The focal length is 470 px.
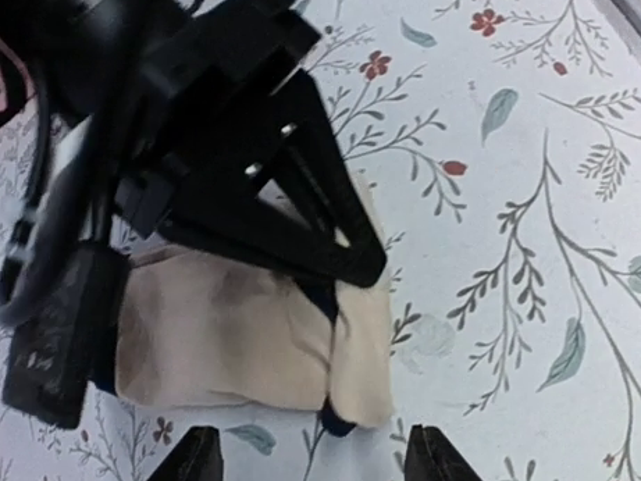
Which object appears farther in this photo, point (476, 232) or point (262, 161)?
point (476, 232)

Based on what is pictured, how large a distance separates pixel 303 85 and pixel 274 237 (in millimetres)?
55

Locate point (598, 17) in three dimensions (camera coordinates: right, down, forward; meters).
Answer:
(0.136, -0.106, 0.185)

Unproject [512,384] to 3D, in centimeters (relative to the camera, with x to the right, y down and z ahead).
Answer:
(6.8, 5.2, 15.5)

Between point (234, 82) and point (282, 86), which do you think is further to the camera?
point (282, 86)

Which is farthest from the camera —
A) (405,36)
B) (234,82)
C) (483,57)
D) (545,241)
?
(405,36)

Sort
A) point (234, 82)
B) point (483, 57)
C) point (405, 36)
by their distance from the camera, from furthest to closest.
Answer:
point (405, 36), point (483, 57), point (234, 82)

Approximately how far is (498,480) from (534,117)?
146 millimetres

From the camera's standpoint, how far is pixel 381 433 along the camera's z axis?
169mm

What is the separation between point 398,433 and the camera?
16.7 centimetres

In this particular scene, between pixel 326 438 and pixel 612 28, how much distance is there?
0.224 metres

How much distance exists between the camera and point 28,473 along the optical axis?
0.809 feet

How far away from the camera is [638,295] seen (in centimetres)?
14.4

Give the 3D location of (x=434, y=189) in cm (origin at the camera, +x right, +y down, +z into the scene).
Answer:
(4.8, -2.1, 19.6)

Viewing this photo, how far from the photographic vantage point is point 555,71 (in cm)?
18.7

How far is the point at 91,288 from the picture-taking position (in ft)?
0.386

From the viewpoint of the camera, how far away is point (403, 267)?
190 millimetres

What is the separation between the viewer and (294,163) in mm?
174

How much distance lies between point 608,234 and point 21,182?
1.461ft

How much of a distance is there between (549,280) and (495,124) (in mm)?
73

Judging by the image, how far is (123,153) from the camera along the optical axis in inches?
5.44

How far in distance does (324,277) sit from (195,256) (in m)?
0.080

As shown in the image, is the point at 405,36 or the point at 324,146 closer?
the point at 324,146
